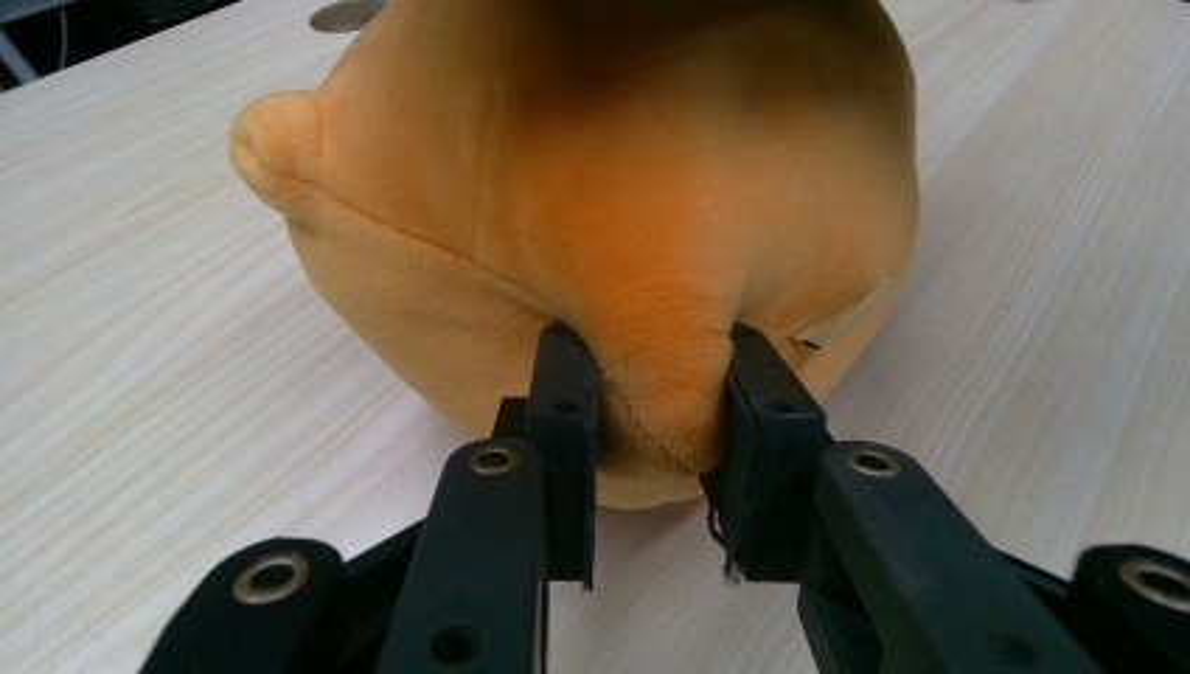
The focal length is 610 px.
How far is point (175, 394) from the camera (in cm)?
18.6
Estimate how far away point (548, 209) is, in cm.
8.4
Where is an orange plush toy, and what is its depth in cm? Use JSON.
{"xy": [618, 167], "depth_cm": 9.5}
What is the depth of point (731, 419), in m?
0.081
